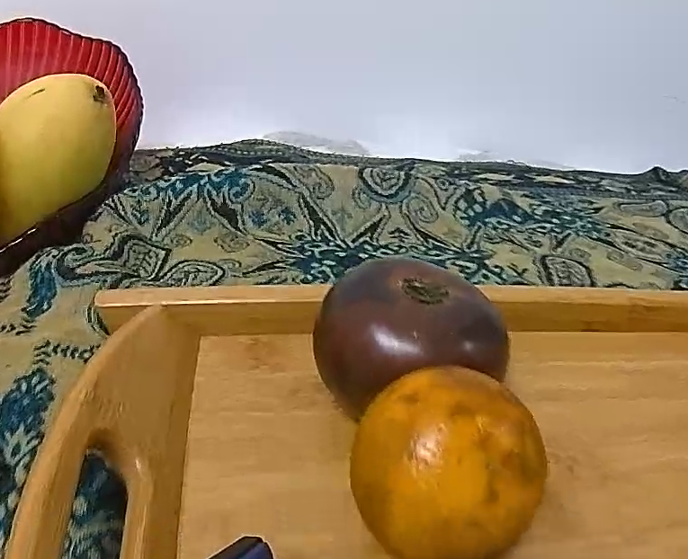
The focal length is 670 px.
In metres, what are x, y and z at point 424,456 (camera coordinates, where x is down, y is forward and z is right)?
(0.043, 0.157, 0.019)

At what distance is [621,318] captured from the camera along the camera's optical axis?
27.8 centimetres

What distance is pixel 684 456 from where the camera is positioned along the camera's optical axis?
0.21m

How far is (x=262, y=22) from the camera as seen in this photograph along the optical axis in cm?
55.4

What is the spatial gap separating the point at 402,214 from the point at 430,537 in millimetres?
256

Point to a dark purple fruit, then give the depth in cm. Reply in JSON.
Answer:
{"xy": [413, 337], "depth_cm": 20.5}

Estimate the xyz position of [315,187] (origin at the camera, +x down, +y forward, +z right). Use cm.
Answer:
(-5.3, 38.4, -1.7)

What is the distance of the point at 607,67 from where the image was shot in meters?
0.58

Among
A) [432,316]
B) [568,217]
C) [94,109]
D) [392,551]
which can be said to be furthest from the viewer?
[568,217]

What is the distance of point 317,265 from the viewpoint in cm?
34.1

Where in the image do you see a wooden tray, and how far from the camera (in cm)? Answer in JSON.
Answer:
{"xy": [634, 461], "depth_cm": 21.3}

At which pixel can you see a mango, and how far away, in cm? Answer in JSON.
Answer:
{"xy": [49, 155], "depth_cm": 33.3}

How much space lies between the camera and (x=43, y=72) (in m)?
0.43

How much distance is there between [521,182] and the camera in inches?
19.59

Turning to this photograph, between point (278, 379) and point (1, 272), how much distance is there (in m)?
0.19

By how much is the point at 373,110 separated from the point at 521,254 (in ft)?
0.92

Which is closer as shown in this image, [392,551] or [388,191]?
[392,551]

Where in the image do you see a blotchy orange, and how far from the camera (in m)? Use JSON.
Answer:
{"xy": [447, 466], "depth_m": 0.155}

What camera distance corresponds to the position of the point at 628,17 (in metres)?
0.55

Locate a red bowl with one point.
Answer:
[69,65]

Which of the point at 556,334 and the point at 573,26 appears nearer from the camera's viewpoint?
the point at 556,334

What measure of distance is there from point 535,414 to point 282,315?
105 millimetres
